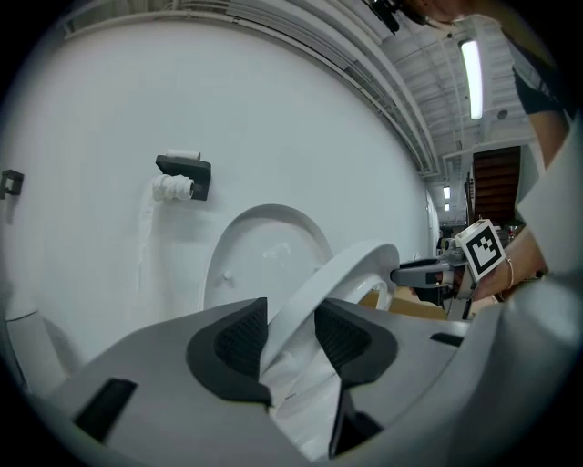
The Euclidean distance from the lid at (259, 260) to the spot at pixel (193, 226) measures 27cm.
The straight-line distance between the spot at pixel (399, 202) and the spot at pixel (169, 202) is 189cm.
Measured from the camera, the lid at (259, 260) is 30cm away.
The spot at pixel (207, 155) sits 41cm from the camera.
Measured from the camera, the spot at pixel (398, 215) is 127cm away.
Seen from the camera, the spot at pixel (193, 226) lies at a depth of 39cm.
From where the picture was taken, the spot at pixel (404, 233) is about 136cm away.
Between the spot at pixel (237, 251) and the spot at pixel (169, 202), the nearer to the camera turns out to be the spot at pixel (237, 251).
